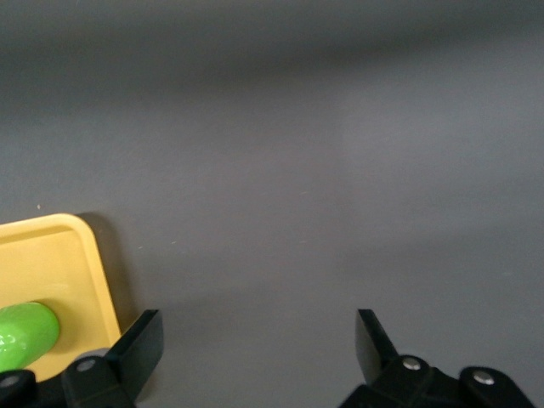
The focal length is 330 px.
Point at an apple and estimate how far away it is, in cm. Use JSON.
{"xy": [26, 334], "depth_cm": 36.3}
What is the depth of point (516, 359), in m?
0.468
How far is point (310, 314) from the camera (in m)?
0.442
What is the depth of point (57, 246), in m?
0.412
